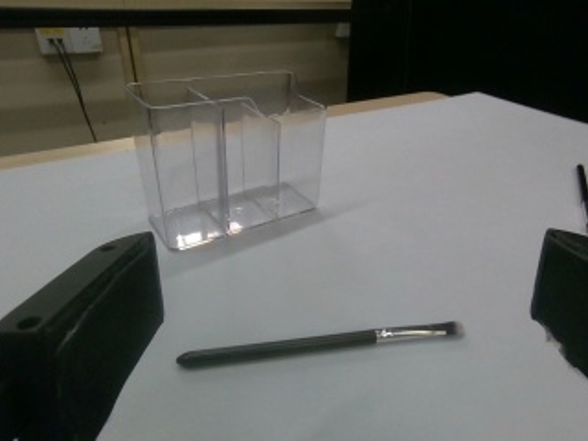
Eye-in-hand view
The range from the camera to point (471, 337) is 0.223 meters.
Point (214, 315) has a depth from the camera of 0.231 meters.
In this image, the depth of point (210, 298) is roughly 0.243 meters.
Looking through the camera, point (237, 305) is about 0.239 meters away.
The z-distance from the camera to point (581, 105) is 0.993 meters.
